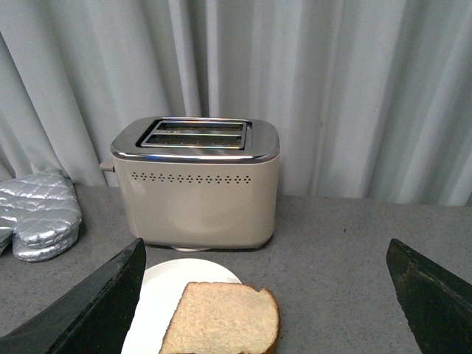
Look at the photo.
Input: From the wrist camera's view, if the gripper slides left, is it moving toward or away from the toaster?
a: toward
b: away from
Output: a
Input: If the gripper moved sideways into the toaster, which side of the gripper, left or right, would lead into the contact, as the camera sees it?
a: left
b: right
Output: a
